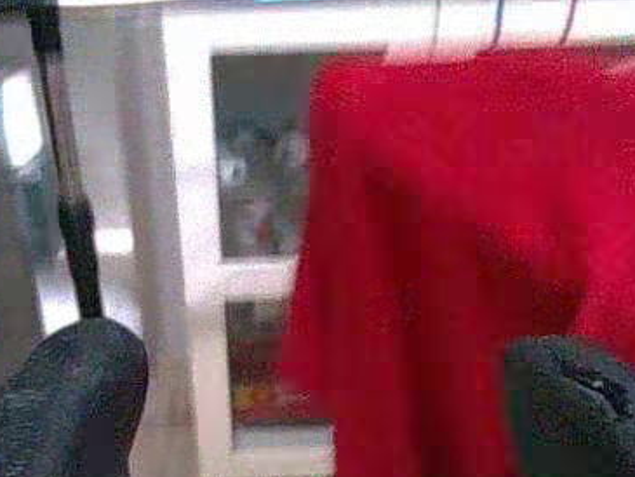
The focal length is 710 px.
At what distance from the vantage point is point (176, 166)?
37.51 inches

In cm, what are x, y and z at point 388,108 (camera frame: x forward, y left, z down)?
(29.5, -2.9, -5.2)

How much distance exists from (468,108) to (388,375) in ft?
0.480

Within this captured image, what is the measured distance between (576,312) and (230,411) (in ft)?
2.956

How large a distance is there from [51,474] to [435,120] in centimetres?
23.6

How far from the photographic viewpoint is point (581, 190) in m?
0.243

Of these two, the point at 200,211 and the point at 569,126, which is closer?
the point at 569,126

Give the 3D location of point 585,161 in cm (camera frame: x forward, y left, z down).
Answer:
(24.4, -8.8, -2.5)

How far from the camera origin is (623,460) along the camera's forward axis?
0.072 meters

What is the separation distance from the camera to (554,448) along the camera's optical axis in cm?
8.5

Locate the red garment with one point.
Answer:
(534,307)

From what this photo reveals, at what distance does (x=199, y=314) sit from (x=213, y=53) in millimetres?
363

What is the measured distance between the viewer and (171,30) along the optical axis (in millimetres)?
909

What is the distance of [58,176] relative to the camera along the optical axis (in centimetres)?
58.1

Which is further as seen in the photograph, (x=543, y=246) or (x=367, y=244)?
(x=367, y=244)

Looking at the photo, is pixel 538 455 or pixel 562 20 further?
pixel 562 20

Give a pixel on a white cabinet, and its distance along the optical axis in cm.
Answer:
(204, 235), 98.6 cm

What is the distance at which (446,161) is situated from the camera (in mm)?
271

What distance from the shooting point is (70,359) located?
0.261 ft
